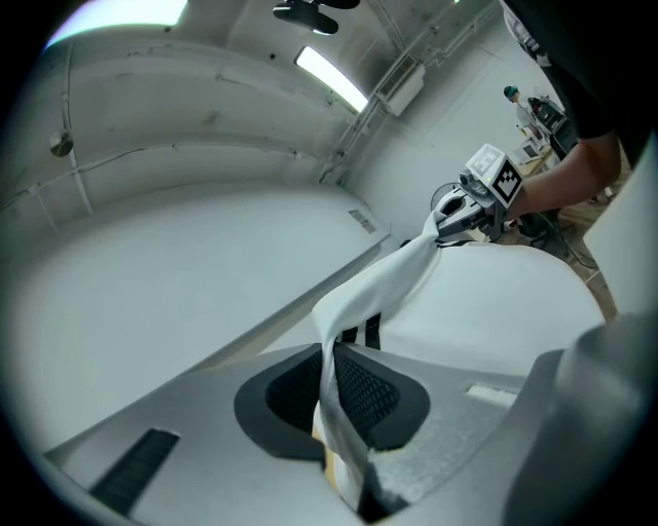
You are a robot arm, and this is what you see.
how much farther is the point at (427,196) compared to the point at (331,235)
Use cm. Approximately 54 cm.
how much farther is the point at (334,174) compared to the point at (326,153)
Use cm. Approximately 39 cm.
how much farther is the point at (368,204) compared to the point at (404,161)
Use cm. Approximately 72 cm.
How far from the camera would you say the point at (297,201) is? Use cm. Approximately 198 cm.
